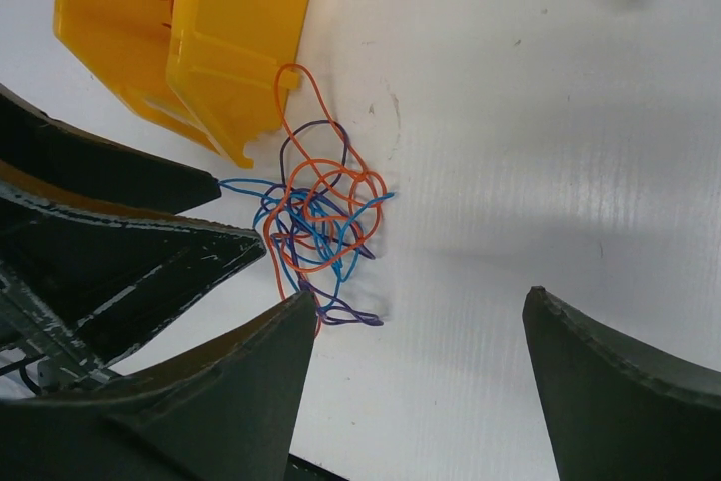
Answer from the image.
- To grab the yellow bin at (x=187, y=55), do I steer left or right?
- Left.
